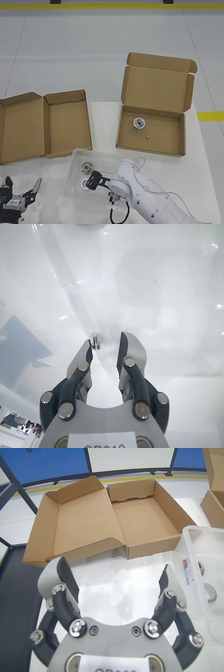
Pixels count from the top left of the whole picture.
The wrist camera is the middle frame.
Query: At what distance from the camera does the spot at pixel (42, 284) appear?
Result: 11.5 centimetres
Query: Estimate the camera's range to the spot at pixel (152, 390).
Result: 7.5 centimetres
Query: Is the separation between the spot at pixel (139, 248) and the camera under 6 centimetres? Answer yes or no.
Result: no
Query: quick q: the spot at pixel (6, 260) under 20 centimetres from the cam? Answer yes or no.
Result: yes
